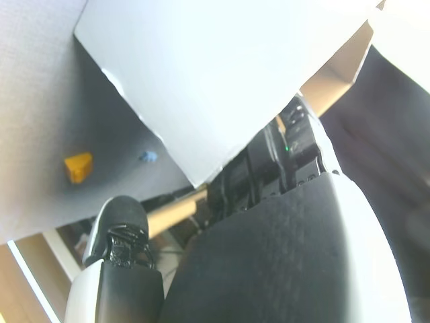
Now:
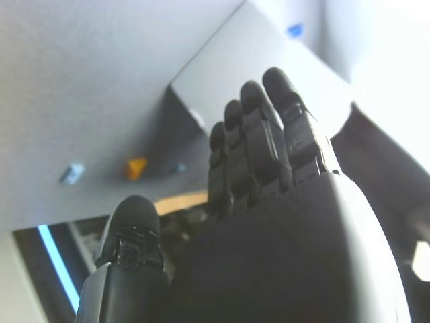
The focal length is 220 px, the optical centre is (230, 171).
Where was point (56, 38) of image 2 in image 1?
out of view
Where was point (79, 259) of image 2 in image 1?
[57, 268]
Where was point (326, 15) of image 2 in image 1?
out of view
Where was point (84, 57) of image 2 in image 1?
out of view
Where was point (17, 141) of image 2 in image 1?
out of view
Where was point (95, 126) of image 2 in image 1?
out of view
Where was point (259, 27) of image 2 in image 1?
out of view
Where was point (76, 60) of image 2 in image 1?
out of view
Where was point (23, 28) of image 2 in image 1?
out of view
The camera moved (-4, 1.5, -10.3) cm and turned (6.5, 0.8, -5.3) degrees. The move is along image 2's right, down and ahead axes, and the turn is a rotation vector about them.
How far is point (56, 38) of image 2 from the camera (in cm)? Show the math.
In image 1: out of view, so can't triangulate
Estimated depth ≈ 18.2 cm
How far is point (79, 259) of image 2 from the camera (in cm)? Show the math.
In image 1: (57, 268)
Lens distortion: small
With the camera's turn undone = (57, 268) rotated by (-6.5, -0.8, 5.3) degrees = (32, 283)
Shift in x = 32 - 79 = -47 px
Pixels from centre = 32 - 230 = -198 px
Depth = (focal length × move right - pixels from centre × move ahead) / shift = (220 × (-4) - (-198) × (-10.3)) / (-47) = (-880 - 2039.4) / (-47) = -2919.4 / (-47) = 62.1 cm
